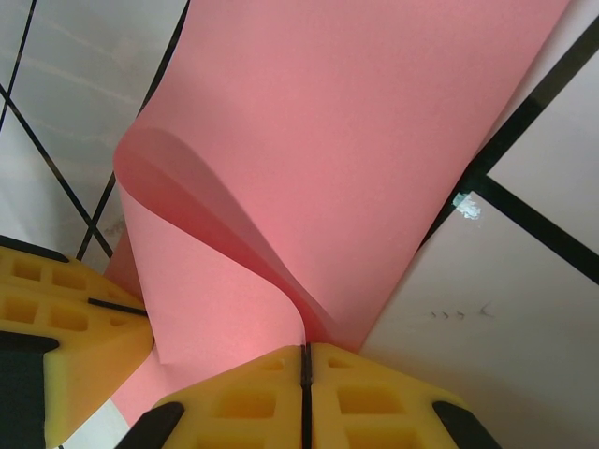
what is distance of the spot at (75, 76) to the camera That's 15.3 cm.
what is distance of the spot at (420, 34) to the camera That's 7.9 cm.
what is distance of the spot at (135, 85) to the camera That's 13.1 cm.
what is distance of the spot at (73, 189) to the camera That's 15.7 cm.
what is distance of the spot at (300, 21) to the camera That's 9.4 cm.
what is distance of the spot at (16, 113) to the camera That's 18.3 cm.
